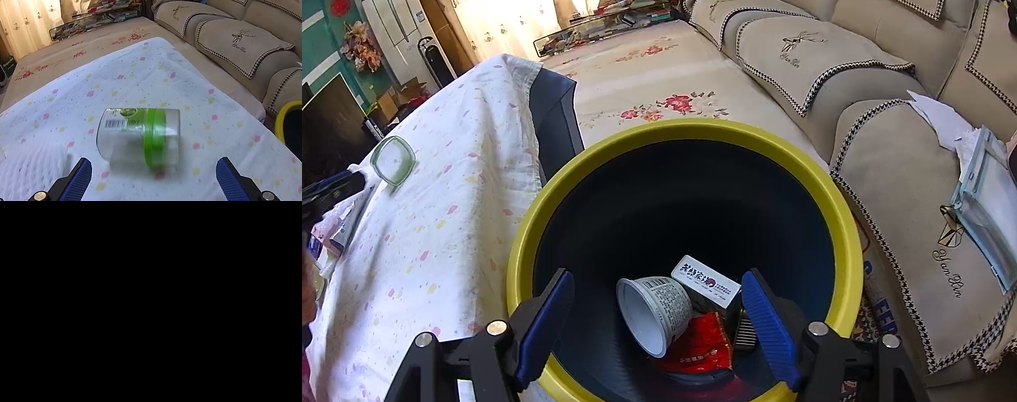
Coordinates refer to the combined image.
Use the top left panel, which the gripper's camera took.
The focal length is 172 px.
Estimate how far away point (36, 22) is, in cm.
178.9
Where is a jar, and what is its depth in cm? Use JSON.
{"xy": [138, 139], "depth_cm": 13.8}
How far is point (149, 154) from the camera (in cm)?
14.0
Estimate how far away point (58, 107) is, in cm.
20.9
